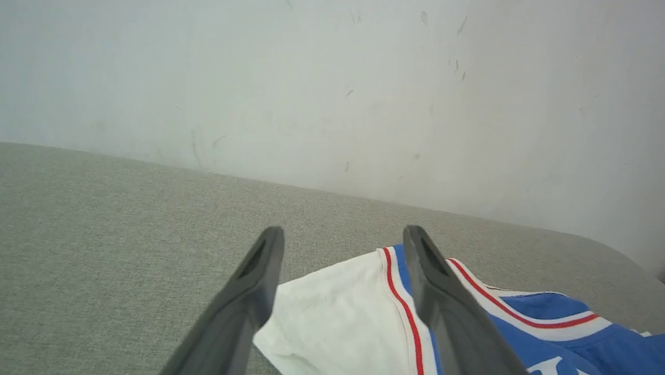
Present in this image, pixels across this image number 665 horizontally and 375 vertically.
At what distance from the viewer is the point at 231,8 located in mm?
447

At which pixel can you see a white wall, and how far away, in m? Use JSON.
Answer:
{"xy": [357, 67], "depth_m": 0.493}

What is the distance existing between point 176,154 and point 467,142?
521 mm

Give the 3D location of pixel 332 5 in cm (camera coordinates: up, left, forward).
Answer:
(26.5, 0.0, 45.1)

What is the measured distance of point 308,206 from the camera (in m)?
0.38

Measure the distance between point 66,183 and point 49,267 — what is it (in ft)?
0.45

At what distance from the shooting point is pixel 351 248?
31.3cm

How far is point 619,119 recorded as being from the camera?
0.56 metres

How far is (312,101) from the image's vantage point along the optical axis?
0.52 metres

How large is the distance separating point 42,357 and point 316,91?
1.446 feet

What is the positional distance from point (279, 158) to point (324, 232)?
0.27m

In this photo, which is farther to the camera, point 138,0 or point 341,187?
point 341,187

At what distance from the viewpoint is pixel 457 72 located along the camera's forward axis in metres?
0.50

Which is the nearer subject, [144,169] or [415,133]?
[144,169]

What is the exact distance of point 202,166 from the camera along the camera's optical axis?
0.56 metres

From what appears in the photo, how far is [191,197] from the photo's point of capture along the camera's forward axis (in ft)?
1.13

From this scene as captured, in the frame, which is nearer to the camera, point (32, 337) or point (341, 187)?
point (32, 337)

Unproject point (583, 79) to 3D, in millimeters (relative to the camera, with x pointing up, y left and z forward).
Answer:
(196, -454, 519)
